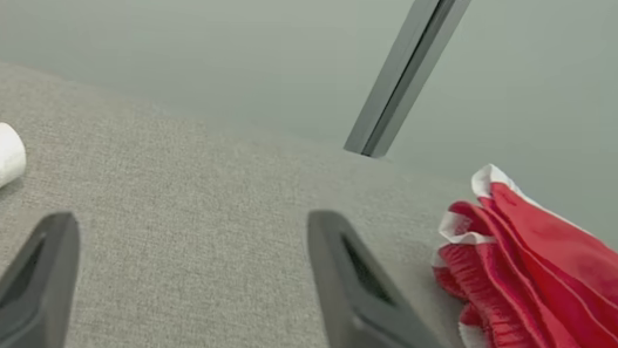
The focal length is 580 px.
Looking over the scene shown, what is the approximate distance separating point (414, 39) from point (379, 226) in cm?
43.8

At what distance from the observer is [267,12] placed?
0.699 metres

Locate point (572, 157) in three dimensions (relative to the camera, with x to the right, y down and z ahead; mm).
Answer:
(368, -22, 885)

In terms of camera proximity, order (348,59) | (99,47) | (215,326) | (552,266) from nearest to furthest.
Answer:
1. (215,326)
2. (552,266)
3. (99,47)
4. (348,59)

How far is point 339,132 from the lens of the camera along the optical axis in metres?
0.805

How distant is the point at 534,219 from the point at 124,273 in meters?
0.211

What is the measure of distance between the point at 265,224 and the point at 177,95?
1.457 ft

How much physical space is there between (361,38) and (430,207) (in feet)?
1.169

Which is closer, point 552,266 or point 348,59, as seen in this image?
point 552,266

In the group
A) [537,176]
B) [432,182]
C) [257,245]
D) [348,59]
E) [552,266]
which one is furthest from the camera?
[537,176]

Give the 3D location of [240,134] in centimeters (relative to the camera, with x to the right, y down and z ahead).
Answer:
(-5.2, -3.0, 43.9)

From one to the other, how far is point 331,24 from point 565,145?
1.275ft

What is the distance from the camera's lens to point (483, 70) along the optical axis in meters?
0.799

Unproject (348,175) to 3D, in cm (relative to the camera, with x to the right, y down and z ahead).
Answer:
(2.9, 0.2, 44.1)

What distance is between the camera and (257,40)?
0.715 meters

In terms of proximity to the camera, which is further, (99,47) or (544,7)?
(544,7)

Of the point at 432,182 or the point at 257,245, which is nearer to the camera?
the point at 257,245

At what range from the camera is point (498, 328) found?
26.3 centimetres

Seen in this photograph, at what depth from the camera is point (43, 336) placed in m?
0.075

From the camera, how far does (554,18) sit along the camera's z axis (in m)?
0.774

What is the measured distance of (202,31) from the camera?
2.282 ft

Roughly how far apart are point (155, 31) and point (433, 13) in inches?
13.48

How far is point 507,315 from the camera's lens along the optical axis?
10.52 inches
